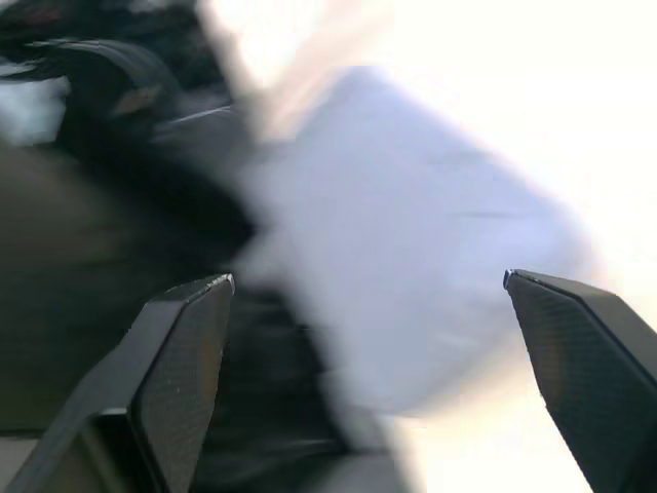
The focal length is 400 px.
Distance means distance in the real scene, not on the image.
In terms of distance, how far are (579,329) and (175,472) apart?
7.3cm

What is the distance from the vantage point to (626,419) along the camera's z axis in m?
0.06

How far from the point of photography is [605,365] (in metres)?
0.06

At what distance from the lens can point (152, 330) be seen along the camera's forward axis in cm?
6.6

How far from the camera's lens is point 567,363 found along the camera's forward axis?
0.245 feet

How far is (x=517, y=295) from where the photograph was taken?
9.7 cm

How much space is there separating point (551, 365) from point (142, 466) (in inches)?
2.98

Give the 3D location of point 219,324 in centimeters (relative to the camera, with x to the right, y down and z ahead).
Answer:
(-2.5, 1.7, 9.1)

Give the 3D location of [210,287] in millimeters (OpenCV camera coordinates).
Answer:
(-26, 9, 88)

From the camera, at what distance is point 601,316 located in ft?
0.22

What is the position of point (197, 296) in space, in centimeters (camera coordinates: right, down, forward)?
(-2.6, 0.9, 7.8)

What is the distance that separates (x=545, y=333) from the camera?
8.3cm

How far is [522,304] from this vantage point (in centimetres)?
9.5

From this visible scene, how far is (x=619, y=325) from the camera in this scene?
0.07m

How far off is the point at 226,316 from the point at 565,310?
0.07 metres
